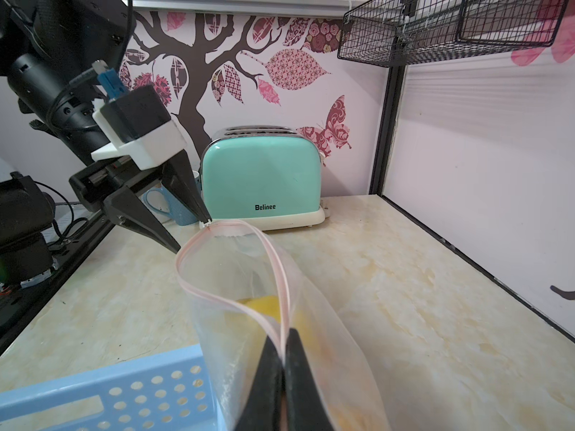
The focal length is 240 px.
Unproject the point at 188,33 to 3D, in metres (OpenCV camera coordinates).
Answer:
(-0.231, -0.397, 0.549)

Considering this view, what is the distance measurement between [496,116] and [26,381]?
75.7 cm

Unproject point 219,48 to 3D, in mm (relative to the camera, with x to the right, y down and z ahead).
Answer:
(-166, -378, 571)

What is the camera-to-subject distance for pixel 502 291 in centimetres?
39.9

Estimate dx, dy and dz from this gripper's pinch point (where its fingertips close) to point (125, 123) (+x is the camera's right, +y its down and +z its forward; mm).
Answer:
(-102, -102, 53)

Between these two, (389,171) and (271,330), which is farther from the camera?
(389,171)

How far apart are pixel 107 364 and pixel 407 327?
1.223 ft

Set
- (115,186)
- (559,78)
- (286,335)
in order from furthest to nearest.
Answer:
(559,78) → (115,186) → (286,335)

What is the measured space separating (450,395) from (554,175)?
343 millimetres

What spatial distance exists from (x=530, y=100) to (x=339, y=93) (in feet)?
1.296

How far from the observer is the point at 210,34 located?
556 mm

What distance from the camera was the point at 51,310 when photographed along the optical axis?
1.113 ft

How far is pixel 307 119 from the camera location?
675 millimetres

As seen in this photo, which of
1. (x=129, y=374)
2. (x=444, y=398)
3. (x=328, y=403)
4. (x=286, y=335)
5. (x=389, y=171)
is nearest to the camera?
(x=286, y=335)

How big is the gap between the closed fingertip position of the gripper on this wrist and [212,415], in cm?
20.3

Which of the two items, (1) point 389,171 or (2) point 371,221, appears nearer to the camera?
(2) point 371,221

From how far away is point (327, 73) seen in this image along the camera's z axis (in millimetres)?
634

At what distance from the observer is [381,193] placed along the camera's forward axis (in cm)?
77.7

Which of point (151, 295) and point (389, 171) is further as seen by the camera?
point (389, 171)

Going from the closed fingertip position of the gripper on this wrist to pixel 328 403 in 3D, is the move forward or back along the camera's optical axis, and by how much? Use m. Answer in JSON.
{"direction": "forward", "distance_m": 0.056}

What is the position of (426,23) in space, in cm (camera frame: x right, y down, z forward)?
(30.2, -39.1, 51.8)

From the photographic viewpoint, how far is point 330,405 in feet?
0.533

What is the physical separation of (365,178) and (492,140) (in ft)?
1.172

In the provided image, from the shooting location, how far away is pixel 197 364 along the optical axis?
0.681 ft

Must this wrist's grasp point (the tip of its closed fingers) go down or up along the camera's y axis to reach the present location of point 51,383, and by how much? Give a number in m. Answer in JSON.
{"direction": "down", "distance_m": 0.071}

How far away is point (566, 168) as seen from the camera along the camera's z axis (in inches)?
13.95

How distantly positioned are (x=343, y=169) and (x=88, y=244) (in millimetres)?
664
